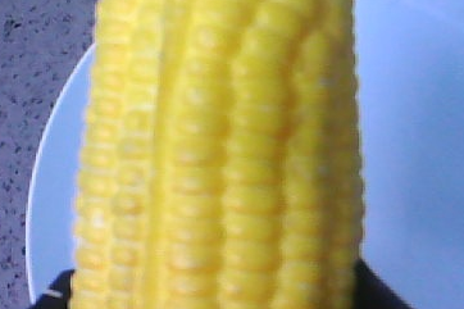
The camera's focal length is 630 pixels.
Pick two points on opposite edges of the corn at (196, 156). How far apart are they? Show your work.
True span ≈ 4.2 cm
Endpoints: (81, 156), (360, 156)
Span in the image = 360 - 81 = 279 px
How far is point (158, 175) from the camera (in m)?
0.084
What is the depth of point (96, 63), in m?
0.097
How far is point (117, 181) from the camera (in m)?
0.087
